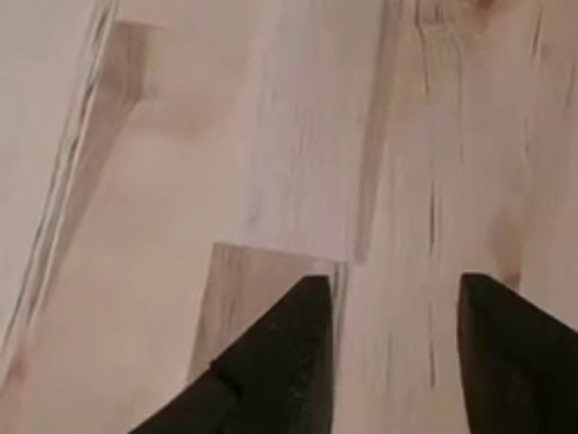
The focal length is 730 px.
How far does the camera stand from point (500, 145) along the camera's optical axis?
0.21m

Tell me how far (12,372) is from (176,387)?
0.04 meters

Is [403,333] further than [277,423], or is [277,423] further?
[403,333]

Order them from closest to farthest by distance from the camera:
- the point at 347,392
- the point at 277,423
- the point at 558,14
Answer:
the point at 277,423 < the point at 347,392 < the point at 558,14

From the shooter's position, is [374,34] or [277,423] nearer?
[277,423]

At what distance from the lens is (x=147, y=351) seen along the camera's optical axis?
0.675 ft

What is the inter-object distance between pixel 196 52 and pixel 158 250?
0.202 feet

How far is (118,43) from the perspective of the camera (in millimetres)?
225

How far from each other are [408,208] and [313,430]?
0.14 meters

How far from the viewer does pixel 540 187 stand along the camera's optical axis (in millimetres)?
211

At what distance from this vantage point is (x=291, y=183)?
0.21 m

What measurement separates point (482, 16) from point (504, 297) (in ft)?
0.50

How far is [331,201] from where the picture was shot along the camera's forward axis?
0.21m

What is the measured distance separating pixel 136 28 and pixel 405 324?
121mm

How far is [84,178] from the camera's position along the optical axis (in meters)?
0.22

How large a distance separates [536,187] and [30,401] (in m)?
0.15

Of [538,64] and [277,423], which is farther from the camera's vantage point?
[538,64]

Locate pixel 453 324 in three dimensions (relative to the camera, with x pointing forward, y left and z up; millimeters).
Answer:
(204, -46, -30)

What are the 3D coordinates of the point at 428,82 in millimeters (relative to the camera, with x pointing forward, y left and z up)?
(219, -43, 41)

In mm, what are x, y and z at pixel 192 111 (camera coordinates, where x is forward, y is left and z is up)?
(220, 29, 32)

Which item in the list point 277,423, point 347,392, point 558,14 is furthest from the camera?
point 558,14

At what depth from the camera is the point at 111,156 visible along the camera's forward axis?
0.715 ft

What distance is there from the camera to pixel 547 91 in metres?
0.22
